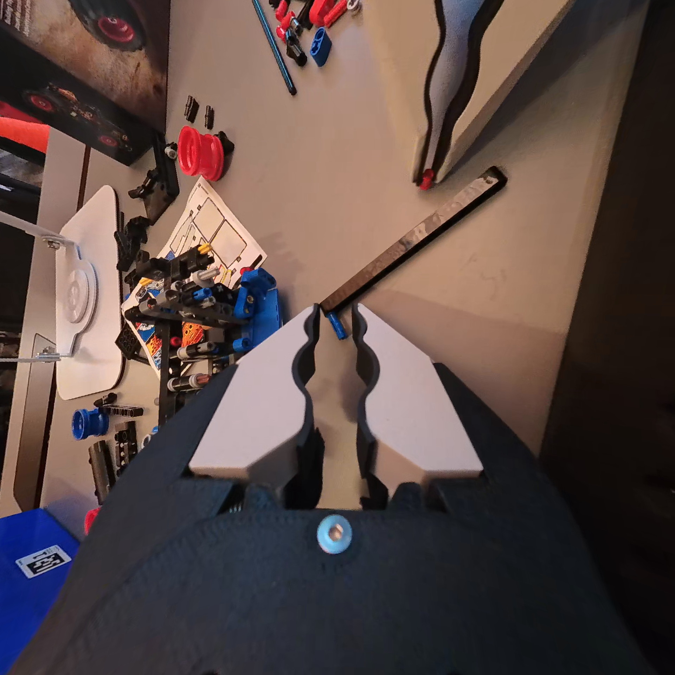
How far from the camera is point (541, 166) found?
115 mm

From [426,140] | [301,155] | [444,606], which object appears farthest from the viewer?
[301,155]

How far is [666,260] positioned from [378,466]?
0.103m

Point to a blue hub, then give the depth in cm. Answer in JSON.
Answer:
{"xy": [88, 423], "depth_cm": 27.7}

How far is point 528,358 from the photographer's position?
11.4cm

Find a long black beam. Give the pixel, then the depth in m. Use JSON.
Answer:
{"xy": [413, 237], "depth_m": 0.135}

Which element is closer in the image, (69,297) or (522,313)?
(522,313)

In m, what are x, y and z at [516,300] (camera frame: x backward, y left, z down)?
(-0.117, -0.074, -0.015)

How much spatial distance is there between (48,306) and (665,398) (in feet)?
1.952

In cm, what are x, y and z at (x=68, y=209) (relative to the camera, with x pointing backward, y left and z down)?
(-38.0, 36.2, -17.2)

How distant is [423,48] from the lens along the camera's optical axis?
0.091 meters

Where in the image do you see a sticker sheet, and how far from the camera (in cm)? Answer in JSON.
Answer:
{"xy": [219, 226], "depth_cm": 21.4}

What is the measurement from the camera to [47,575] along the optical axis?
0.844ft

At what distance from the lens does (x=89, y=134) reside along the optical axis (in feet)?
0.836

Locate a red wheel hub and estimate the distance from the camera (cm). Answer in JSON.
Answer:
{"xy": [200, 154], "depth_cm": 19.7}

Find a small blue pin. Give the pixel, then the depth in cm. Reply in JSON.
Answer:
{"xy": [336, 324], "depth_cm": 15.4}

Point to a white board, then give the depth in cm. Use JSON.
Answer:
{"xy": [91, 292], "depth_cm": 30.6}

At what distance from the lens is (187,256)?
6.39 inches

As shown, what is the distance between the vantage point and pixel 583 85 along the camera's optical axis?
0.109m

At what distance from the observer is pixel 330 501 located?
0.512 feet

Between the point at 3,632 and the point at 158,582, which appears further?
the point at 3,632
